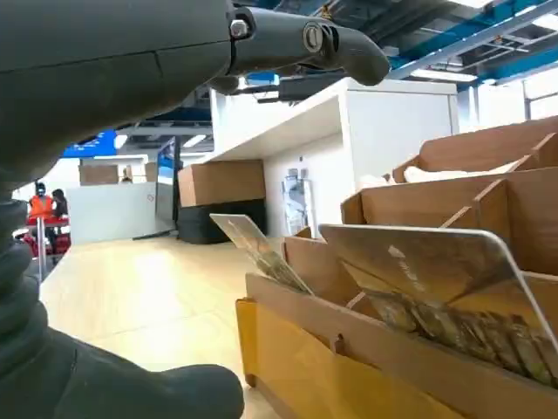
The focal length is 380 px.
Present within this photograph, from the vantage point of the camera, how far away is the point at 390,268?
8.9cm

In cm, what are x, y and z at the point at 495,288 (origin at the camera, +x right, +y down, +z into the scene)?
(3.9, 1.4, 6.5)

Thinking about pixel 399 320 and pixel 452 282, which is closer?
pixel 452 282

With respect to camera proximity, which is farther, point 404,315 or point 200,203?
point 200,203

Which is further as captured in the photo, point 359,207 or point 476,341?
point 359,207

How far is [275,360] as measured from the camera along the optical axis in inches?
7.36

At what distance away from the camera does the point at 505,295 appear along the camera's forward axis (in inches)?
2.54

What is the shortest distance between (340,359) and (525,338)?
7.5cm

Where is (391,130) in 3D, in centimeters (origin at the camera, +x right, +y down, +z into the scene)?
(14.8, -10.3, 48.5)

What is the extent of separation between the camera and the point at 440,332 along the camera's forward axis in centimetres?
9.1

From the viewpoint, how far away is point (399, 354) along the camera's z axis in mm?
105

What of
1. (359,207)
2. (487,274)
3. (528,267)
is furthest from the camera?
(359,207)

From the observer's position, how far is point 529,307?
6.2 centimetres

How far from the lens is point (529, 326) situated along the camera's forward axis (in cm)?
6.5

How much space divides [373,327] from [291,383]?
0.076m

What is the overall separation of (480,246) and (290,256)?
0.537 feet

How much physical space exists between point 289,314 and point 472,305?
105 millimetres

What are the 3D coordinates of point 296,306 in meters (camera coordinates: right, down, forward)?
(0.008, 0.042, 0.163)

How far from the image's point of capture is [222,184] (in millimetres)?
1068

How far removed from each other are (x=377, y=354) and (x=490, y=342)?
4.3 centimetres

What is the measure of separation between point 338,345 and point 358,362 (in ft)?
0.035

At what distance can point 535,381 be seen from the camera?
0.073m

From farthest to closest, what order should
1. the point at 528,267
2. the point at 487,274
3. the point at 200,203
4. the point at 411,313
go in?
the point at 200,203, the point at 528,267, the point at 411,313, the point at 487,274
